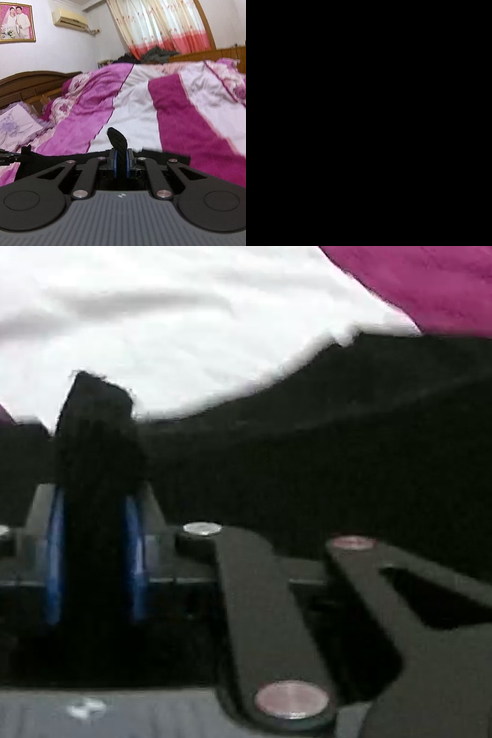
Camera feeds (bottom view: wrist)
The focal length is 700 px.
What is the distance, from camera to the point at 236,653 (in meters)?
0.07

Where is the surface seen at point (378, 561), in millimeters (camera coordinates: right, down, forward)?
(19, 11, 101)

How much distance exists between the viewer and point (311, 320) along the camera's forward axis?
1.608ft

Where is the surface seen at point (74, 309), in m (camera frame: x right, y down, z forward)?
(-0.121, -0.128, 0.470)

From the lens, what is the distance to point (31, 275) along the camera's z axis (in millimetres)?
497

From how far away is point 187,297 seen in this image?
0.49 meters

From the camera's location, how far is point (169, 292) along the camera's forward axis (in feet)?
1.61

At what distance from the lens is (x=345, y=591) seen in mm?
93

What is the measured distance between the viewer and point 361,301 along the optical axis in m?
0.51

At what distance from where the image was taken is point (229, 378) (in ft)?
1.45

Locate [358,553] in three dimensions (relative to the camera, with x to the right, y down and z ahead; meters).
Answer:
(0.017, 0.009, 0.103)

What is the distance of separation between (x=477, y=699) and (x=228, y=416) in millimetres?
350

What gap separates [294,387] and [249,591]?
1.128 ft

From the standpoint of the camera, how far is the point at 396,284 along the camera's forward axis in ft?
1.71
